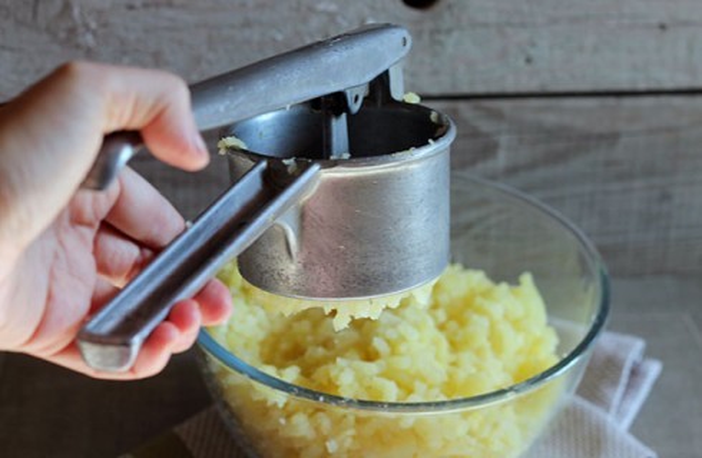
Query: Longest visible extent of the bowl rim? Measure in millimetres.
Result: 181 mm
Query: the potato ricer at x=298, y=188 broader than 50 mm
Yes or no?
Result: yes
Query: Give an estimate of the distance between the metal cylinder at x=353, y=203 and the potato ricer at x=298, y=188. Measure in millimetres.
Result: 36 mm
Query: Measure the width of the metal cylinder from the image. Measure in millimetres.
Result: 84 mm
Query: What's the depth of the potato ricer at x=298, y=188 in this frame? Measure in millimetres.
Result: 547 mm
